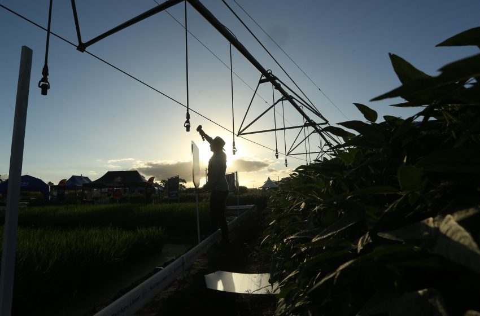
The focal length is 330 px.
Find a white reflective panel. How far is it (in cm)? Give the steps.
Pixel: (241, 282)
Edge pixels: (205, 279), (278, 286)
Size in the image = sqrt((278 - 205)^2 + (286 - 279)^2) = 73 px
Actual size: about 74.2 cm
Distance from the camera = focal length * actual size / size in the image = 330 * 74.2 / 73 = 335.4 cm
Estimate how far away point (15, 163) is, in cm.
214.4
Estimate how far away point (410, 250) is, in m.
1.264
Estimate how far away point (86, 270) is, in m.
3.737
